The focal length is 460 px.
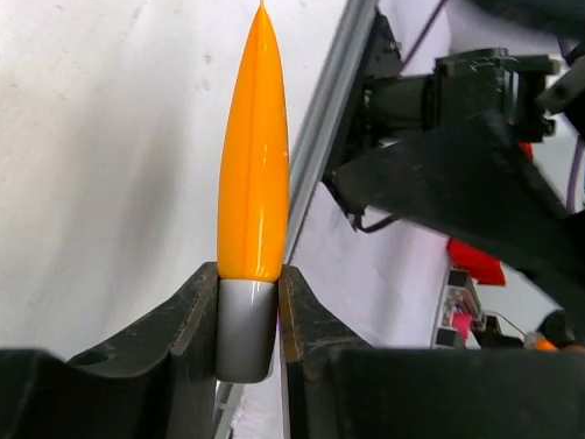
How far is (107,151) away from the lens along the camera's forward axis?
0.694 feet

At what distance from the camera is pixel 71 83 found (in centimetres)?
19.3

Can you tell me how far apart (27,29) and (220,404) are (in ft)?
0.797

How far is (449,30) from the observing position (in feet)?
2.271

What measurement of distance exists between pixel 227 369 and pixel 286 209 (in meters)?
0.049

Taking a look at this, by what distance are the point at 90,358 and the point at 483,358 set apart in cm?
6.1

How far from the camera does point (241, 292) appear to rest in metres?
0.125

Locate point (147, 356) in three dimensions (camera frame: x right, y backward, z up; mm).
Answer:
(-24, -73, -23)

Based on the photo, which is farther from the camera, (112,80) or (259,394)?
(259,394)

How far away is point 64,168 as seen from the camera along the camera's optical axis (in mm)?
194

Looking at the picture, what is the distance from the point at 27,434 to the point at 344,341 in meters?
0.056

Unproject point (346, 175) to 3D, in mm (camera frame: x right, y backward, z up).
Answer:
(19, -166, 16)

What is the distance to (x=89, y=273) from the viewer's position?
207 mm

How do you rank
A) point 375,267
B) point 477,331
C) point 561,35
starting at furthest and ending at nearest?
point 477,331 → point 375,267 → point 561,35

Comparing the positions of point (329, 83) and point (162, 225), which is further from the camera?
point (329, 83)

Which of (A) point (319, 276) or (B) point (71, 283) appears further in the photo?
(A) point (319, 276)

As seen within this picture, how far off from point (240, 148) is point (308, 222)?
0.803 ft

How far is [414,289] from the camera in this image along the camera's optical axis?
64.8 centimetres

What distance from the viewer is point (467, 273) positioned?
0.811 m

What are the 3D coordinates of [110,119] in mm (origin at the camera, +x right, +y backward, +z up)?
(-86, -212, 47)

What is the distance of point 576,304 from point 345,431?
0.544ft

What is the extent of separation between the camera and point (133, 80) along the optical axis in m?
0.222

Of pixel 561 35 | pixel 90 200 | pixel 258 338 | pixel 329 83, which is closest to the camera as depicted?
pixel 561 35
